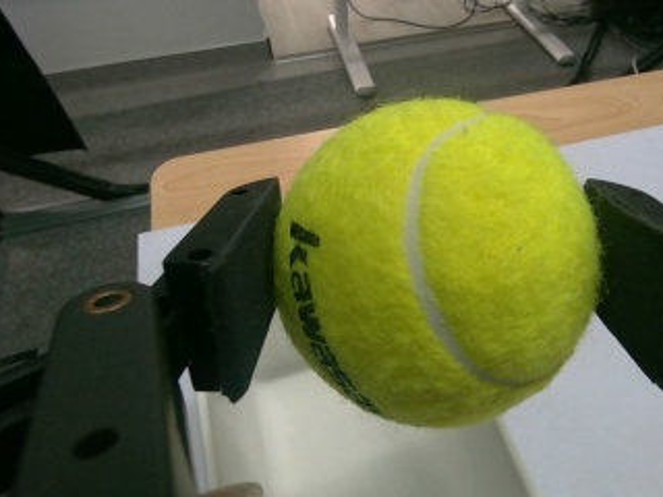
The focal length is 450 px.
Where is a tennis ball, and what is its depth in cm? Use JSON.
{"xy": [436, 251], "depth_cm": 7.5}
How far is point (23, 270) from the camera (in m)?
1.066
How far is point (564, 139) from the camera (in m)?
0.420
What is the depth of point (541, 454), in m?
0.234
